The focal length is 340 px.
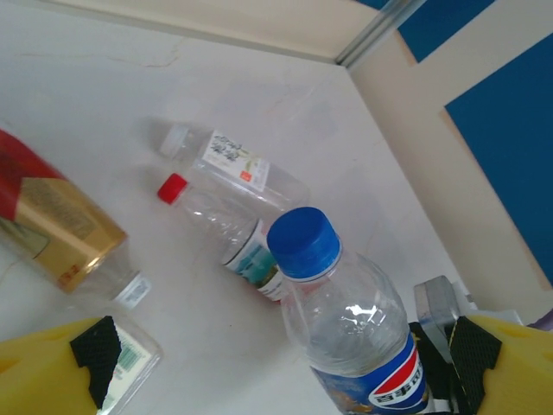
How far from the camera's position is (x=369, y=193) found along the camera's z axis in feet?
2.070

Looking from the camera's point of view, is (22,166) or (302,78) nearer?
(22,166)

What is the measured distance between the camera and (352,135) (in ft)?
2.251

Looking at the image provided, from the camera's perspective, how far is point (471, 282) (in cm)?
72.8

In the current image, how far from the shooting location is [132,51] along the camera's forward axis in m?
0.443

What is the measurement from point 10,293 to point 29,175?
0.097 m

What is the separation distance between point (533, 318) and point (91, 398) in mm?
821

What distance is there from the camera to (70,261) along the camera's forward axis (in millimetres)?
247

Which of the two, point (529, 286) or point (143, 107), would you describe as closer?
point (143, 107)

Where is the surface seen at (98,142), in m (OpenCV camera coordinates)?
(-0.191, -0.069, 0.361)

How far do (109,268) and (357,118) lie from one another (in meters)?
0.604

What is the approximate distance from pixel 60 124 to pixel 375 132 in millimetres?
604

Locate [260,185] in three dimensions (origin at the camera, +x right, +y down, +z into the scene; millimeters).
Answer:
(-20, -25, 403)

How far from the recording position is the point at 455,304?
211 millimetres

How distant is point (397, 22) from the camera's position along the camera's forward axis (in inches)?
29.27

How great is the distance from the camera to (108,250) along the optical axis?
0.261 m

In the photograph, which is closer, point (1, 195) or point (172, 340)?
point (1, 195)

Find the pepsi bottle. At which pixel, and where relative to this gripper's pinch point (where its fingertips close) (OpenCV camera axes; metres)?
(363, 347), offset (0.044, 0.039, 0.084)
